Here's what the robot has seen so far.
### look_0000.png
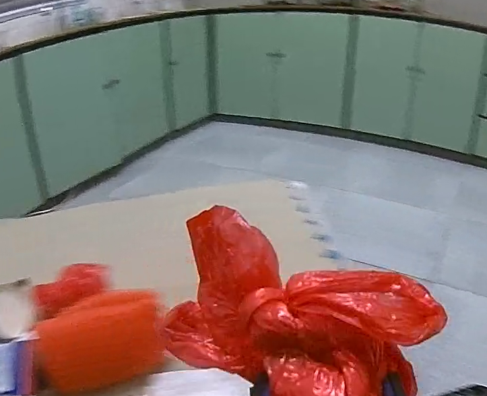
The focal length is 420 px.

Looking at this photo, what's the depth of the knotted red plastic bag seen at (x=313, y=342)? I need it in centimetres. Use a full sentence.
Judging by eye, the knotted red plastic bag seen at (x=313, y=342) is 11 cm from the camera.
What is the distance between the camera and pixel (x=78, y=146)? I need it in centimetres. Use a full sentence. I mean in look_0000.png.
Pixel (x=78, y=146) appears at a camera distance of 192 cm.
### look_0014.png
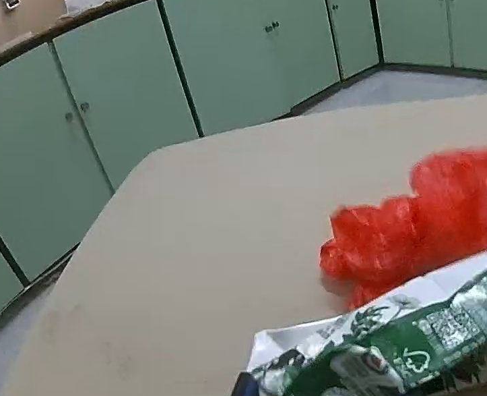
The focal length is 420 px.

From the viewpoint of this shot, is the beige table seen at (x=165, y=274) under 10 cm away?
No.
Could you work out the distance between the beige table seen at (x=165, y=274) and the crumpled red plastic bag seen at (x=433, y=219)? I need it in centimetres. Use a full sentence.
The Euclidean distance from the beige table seen at (x=165, y=274) to the crumpled red plastic bag seen at (x=433, y=219) measures 17 cm.
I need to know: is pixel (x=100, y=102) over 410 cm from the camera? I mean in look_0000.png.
No.
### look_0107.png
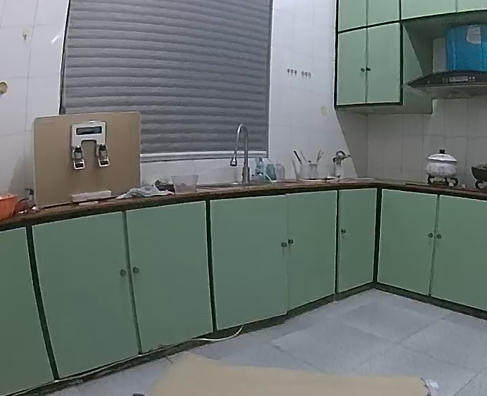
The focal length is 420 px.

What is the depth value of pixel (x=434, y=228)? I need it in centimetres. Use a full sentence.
Seen from the camera, pixel (x=434, y=228) lies at a depth of 250 cm.
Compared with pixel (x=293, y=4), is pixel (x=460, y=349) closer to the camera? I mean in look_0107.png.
Yes.
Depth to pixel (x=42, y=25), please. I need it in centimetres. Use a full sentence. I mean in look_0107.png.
The z-distance from the camera to pixel (x=42, y=25) is 198 cm.
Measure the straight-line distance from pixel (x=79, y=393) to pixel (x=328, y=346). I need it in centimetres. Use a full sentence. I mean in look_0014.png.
Measured point to point, pixel (x=79, y=393) and pixel (x=328, y=346) are 15 cm apart.
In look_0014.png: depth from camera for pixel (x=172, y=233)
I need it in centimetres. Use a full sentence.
Measured from the camera, pixel (x=172, y=233) is 30 cm away.
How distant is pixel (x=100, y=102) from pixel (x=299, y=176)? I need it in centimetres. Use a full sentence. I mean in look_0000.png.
Between pixel (x=299, y=176) and pixel (x=100, y=102), the distance is 106 cm.
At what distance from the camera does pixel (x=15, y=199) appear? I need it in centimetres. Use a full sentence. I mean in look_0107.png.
From the lens, pixel (x=15, y=199) is about 154 cm away.
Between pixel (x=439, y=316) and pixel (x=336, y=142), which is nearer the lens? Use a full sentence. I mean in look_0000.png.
Checking pixel (x=336, y=142) against pixel (x=439, y=316), the one with less depth is pixel (x=439, y=316).
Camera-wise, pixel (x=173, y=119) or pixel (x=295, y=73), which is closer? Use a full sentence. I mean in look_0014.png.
Comparing pixel (x=173, y=119) and pixel (x=295, y=73), the smaller distance from the camera belongs to pixel (x=173, y=119).
